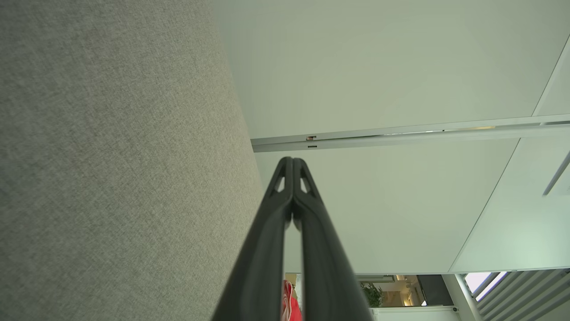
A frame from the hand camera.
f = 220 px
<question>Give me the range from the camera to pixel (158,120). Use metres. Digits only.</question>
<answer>0.187</answer>
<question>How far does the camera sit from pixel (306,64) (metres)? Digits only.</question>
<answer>0.639</answer>
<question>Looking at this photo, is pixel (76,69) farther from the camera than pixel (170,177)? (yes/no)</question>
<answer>no</answer>
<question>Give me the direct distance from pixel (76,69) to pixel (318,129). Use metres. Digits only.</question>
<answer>0.671</answer>
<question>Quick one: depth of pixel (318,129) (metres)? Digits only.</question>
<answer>0.748</answer>
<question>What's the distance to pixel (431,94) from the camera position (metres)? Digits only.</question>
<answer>0.667</answer>
